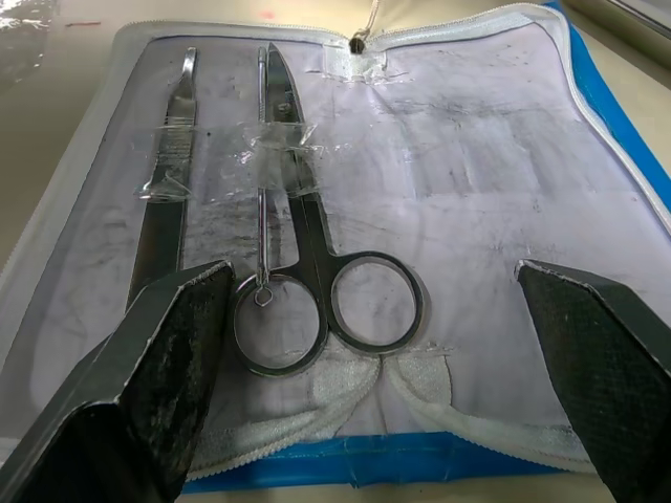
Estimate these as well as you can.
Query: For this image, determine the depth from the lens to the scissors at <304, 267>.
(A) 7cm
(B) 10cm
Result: B
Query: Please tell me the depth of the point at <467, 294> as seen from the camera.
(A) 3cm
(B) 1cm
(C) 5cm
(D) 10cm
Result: D
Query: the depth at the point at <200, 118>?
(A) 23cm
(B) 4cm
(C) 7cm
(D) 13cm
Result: D
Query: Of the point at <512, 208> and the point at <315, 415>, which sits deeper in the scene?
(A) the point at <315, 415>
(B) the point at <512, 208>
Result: B
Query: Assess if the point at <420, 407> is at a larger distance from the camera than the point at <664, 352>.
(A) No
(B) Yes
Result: B
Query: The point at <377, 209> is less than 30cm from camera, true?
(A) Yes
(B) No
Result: A
